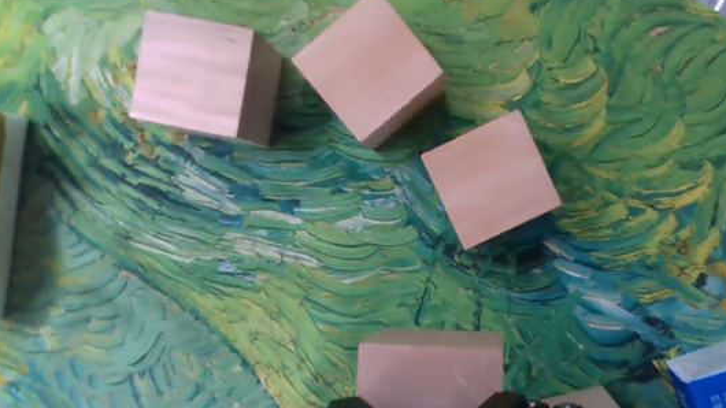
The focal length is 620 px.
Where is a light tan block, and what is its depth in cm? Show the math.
Pixel: (210, 66)
Edge pixels: (197, 132), (216, 24)
Size in the image = √((216 − 197)² + (132 − 24)²) = 110 px
True size ≈ 5.9 cm
Depth = focal length × true size ÷ size in the image = 620 × 5.9 ÷ 110 = 33.3 cm
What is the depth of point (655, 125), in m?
0.393
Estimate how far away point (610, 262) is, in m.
0.398
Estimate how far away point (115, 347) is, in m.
0.403
